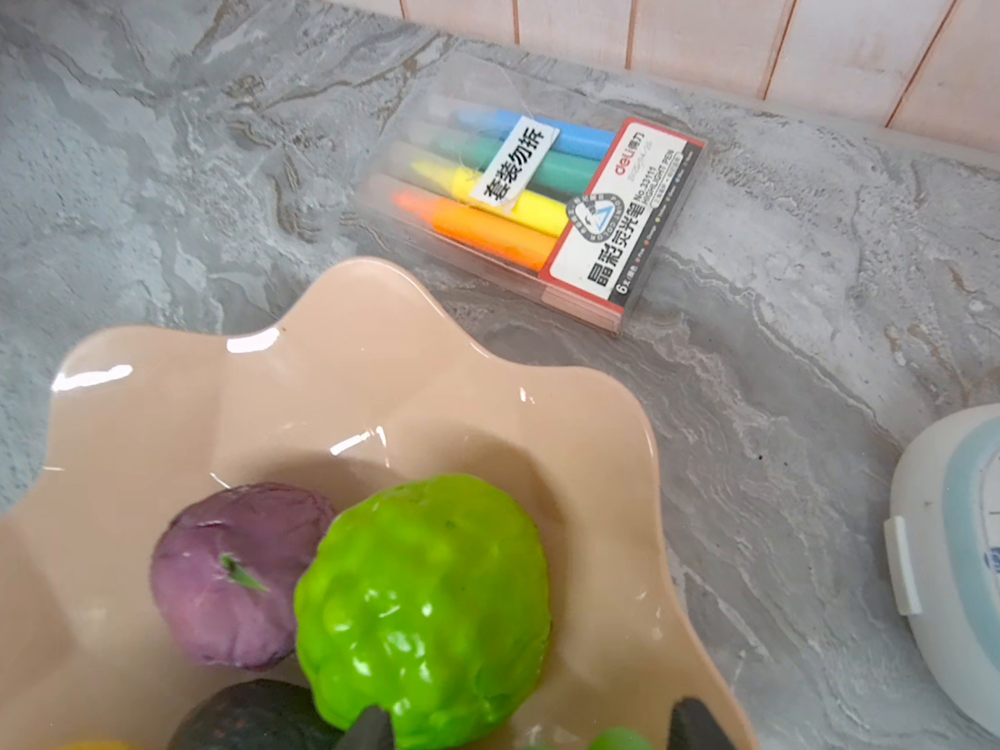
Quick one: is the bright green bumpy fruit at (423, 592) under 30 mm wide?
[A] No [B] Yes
A
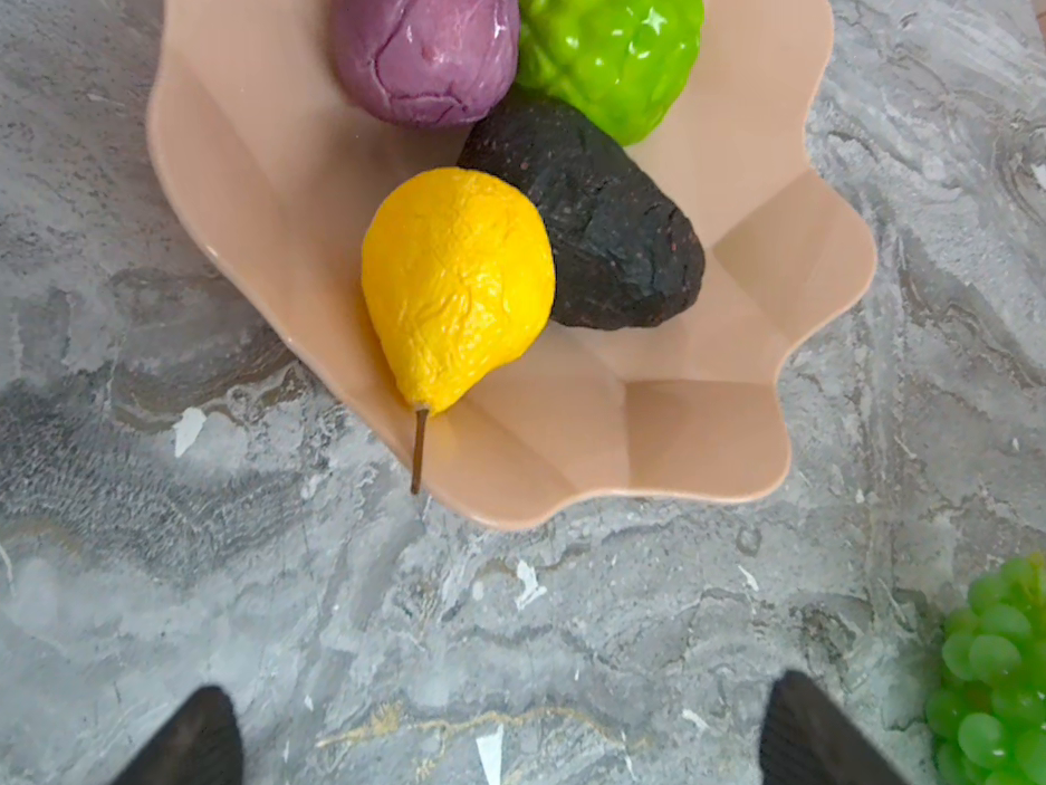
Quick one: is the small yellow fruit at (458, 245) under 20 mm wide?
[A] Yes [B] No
B
